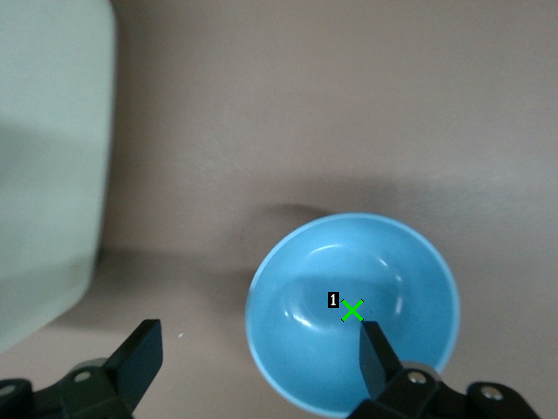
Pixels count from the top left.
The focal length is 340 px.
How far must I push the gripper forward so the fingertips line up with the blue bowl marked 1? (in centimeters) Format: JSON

{"estimate_cm": 9.3}

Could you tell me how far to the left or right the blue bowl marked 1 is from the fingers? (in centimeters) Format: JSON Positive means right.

{"right_cm": 6.5}

